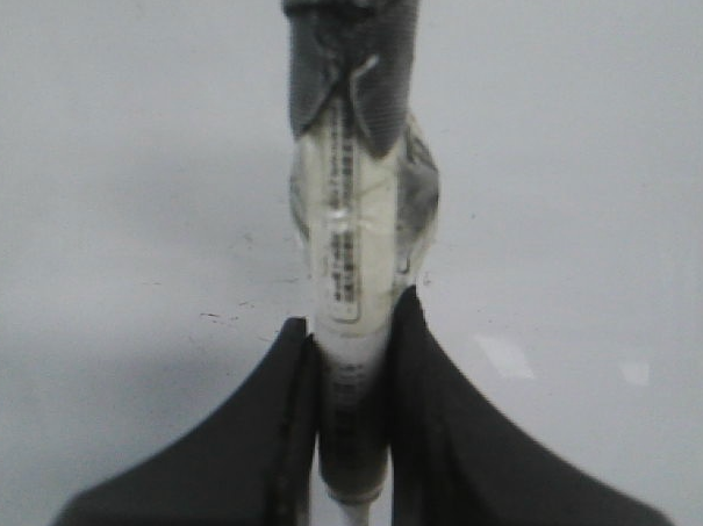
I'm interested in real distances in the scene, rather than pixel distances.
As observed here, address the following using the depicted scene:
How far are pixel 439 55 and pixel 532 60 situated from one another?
30mm

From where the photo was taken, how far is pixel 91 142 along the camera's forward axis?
20.7 cm

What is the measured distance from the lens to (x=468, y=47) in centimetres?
18.3

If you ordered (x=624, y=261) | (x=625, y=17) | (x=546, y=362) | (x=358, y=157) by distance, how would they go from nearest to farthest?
(x=358, y=157) < (x=625, y=17) < (x=624, y=261) < (x=546, y=362)

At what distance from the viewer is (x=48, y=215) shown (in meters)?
0.221

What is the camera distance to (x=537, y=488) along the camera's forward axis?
6.5 cm

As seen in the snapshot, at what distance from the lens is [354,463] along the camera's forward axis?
0.115 m

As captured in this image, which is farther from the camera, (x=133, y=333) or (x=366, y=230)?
(x=133, y=333)

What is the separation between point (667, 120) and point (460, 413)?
0.501 ft

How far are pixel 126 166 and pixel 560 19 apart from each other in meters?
0.158

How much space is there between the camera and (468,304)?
222 millimetres

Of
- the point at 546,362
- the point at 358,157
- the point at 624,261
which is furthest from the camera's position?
the point at 546,362

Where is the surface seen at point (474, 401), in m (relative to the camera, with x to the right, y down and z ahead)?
(0.019, 0.021, 0.089)

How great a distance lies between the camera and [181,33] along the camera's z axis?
0.619 ft

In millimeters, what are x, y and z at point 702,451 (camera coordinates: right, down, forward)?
(145, 77, 239)

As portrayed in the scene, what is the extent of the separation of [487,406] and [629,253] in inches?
5.78

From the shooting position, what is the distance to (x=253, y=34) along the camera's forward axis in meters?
0.187

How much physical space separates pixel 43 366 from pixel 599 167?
23.9 cm

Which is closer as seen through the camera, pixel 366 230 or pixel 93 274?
pixel 366 230

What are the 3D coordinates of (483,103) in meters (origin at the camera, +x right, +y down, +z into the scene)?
(0.045, -0.054, 0.190)

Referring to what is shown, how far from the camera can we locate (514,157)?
19.7cm

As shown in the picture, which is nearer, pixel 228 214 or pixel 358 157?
pixel 358 157

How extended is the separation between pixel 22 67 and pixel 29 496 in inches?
8.13
